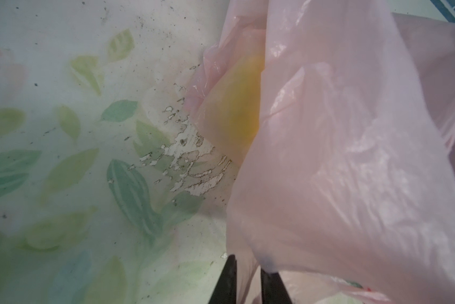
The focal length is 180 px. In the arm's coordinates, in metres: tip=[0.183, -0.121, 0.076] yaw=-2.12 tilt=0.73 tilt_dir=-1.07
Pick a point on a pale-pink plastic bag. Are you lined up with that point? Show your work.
Pale-pink plastic bag: at (378, 164)
Going straight down, the gripper lands at: (211, 232)
Error right in the image ~ 0.017 m
Error up in the image ~ 0.042 m
Image right, in the arm's axes = (cos(yaw), sin(yaw)) = (cos(-2.12), sin(-2.12)) = (-0.522, -0.853)
Image up, in the arm's axes = (-sin(yaw), cos(yaw)) = (0.853, -0.522)
Move = error right * image right + error up * image up = 0.017 * (-0.522, -0.853) + 0.042 * (0.853, -0.522) = (0.027, -0.036) m
New position = tip + move = (0.183, -0.121) + (0.027, -0.036) = (0.210, -0.157) m
Length of the move = sqrt(0.027**2 + (-0.036)**2) = 0.045 m
Lined up (within 0.02 m)? 0.045 >= 0.02, so no
